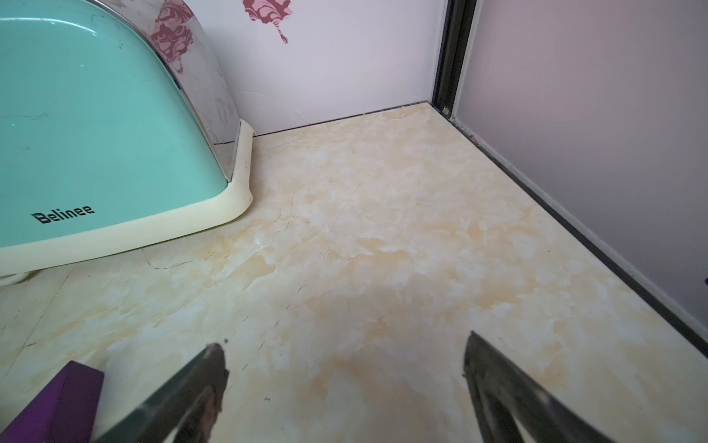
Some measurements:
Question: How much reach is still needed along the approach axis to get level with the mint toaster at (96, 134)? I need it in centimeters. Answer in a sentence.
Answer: Only counting the approach direction, the mint toaster at (96, 134) is forward of the fingertip plane by 12.6 centimeters.

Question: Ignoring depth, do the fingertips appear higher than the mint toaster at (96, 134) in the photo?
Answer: No.

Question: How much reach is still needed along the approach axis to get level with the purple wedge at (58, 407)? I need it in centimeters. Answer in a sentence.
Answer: Only counting the approach direction, the purple wedge at (58, 407) is forward of the fingertip plane by 1.9 centimeters.

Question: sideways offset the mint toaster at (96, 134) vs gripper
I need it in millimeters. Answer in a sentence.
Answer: The off-center distance of the mint toaster at (96, 134) from the gripper centerline is 189 millimeters to the left.

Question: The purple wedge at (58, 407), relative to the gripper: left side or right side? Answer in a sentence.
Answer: With the gripper as reference, the purple wedge at (58, 407) sits to the left.

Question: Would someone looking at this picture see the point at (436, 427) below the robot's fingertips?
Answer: Yes.

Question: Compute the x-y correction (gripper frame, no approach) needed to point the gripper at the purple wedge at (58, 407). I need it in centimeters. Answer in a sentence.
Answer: The in-plane displacement from the gripper axis to the purple wedge at (58, 407) amounts to 16.9 centimeters to the left and 7.1 centimeters down.

